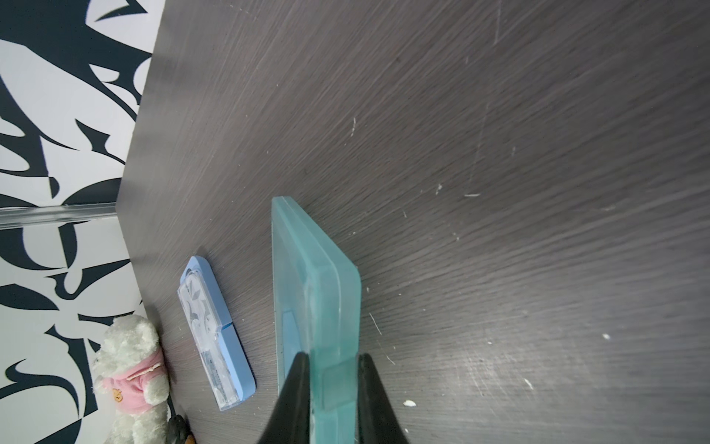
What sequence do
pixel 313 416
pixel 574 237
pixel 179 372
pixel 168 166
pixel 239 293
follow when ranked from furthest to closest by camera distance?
pixel 179 372, pixel 168 166, pixel 239 293, pixel 574 237, pixel 313 416

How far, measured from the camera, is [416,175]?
15.4 cm

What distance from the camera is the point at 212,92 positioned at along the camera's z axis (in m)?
0.298

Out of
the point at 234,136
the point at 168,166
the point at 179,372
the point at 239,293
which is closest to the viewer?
the point at 234,136

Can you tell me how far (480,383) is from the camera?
14.8 centimetres

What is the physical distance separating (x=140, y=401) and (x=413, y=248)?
2.362 feet

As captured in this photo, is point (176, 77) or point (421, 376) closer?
point (421, 376)

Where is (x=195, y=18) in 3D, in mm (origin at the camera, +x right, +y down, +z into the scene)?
(-176, -230, 297)

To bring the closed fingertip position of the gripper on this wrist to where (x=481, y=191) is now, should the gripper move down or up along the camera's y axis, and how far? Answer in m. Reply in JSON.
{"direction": "up", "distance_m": 0.067}

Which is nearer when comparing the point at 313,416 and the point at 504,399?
the point at 313,416

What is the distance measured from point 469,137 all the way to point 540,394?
0.131 meters

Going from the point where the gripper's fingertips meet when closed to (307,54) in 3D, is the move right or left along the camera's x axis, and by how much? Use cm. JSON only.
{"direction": "left", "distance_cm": 2.8}

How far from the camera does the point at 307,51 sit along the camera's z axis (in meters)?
0.195

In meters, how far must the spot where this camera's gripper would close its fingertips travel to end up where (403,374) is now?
0.112

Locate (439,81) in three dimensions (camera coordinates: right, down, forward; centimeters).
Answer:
(5.4, -7.4, 13.8)

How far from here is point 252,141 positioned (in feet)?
0.848

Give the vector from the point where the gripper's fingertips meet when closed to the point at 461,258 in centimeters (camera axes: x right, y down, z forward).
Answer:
(6.9, -3.2, 4.9)

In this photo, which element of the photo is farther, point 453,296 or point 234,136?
point 234,136

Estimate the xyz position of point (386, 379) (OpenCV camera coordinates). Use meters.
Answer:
(0.034, 0.114, 0.194)

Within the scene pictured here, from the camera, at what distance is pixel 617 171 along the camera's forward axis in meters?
0.101

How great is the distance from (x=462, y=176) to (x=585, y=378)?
4.19 inches

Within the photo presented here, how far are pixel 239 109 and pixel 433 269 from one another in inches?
9.58

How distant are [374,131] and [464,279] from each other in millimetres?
104

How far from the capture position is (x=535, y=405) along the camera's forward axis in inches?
5.19

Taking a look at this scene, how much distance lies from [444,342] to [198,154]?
0.363 metres

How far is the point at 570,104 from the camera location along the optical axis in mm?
107

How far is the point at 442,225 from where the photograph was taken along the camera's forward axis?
0.149 meters
